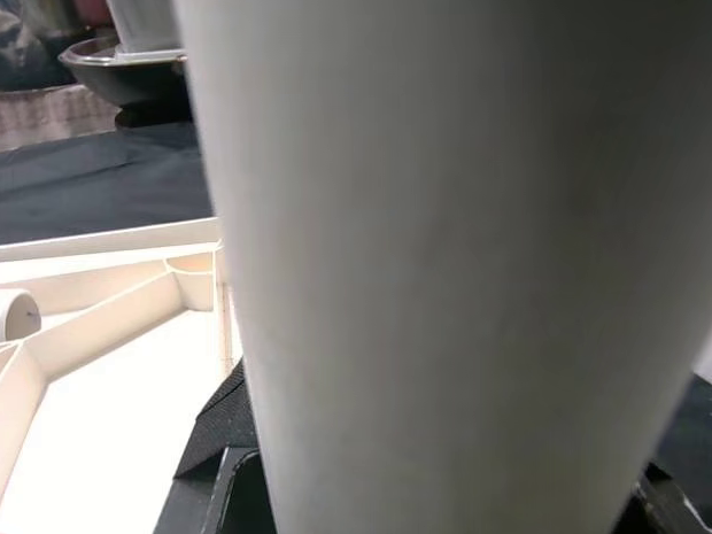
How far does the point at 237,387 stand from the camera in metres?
0.08

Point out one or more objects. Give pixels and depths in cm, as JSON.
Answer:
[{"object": "leg", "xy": [445, 252], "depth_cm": 4.3}]

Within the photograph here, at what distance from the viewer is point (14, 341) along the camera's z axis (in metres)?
0.24

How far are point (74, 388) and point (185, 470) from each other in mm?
229

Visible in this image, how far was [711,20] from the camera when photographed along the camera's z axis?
34 mm

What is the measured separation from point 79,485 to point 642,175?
24.7cm

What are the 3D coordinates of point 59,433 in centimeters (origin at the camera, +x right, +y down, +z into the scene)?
(-14.8, 8.3, 23.0)

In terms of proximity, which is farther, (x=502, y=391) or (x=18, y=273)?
(x=18, y=273)

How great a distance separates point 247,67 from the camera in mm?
41

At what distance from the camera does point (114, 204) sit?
0.46 m

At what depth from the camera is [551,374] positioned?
0.162 ft

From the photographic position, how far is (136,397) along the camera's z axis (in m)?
0.24

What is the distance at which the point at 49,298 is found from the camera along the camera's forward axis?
28.7cm

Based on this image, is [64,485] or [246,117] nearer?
[246,117]

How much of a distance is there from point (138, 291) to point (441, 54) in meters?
0.28

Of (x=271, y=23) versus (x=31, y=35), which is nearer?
(x=271, y=23)

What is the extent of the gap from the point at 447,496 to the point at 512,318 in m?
0.03

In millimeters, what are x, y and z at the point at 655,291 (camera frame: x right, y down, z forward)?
(29, 2, 45)
